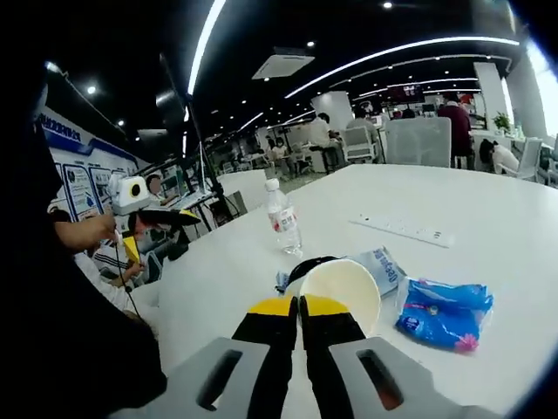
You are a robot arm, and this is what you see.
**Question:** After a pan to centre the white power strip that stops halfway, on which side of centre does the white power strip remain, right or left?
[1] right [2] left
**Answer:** [1] right

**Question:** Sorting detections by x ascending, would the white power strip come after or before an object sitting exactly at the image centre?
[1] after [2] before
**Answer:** [1] after

